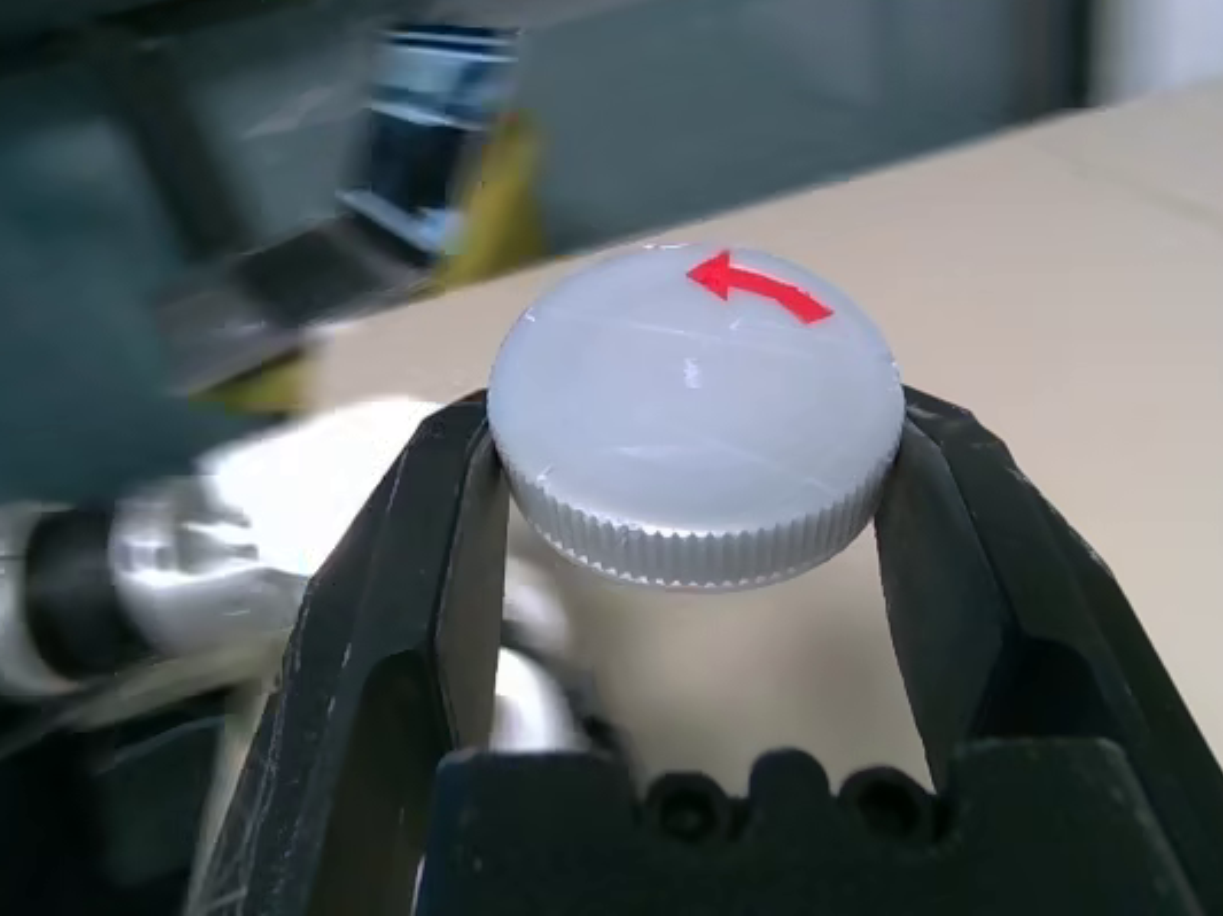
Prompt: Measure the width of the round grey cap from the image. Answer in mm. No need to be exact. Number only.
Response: 51

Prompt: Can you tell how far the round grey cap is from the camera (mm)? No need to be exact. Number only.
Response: 109

